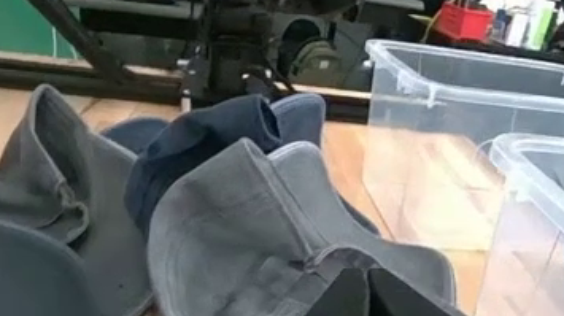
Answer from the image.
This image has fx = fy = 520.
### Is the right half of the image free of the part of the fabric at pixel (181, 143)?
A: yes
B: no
A

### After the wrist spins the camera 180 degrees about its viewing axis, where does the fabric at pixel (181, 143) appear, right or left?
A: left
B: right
B

